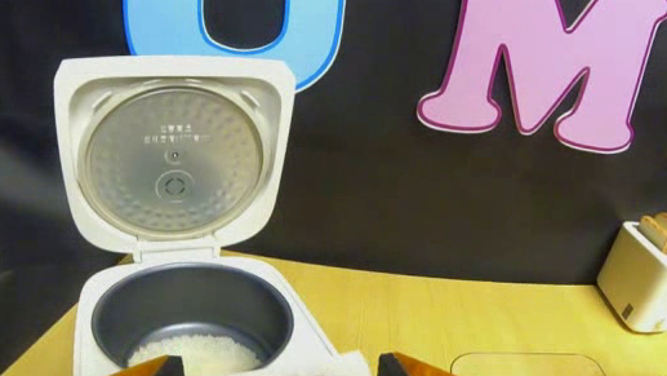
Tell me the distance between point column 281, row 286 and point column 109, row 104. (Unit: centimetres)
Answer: 28.4
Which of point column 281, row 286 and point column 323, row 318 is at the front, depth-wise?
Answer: point column 281, row 286
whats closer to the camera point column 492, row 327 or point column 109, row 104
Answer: point column 109, row 104
